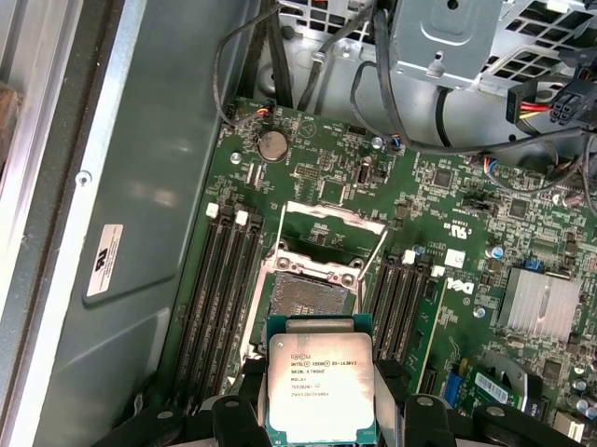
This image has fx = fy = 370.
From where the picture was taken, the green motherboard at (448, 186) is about 26.2cm away.
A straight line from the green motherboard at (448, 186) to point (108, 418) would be 26.2cm long.
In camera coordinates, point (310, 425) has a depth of 14.2cm.
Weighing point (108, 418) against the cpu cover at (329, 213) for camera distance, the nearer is point (108, 418).
